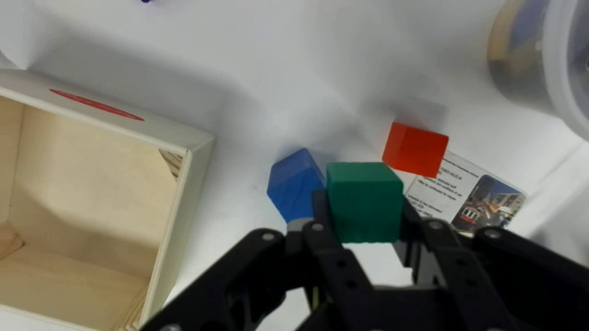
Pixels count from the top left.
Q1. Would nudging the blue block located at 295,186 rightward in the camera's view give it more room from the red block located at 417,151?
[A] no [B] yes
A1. A

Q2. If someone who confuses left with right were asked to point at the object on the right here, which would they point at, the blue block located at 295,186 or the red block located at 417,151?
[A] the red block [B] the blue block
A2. B

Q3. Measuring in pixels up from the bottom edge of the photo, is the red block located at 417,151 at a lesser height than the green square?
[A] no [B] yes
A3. A

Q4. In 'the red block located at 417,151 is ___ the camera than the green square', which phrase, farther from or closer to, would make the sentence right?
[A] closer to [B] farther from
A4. B

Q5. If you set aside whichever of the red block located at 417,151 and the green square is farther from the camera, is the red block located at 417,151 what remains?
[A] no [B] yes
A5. A

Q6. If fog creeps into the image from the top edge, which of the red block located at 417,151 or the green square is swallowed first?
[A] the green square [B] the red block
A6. B

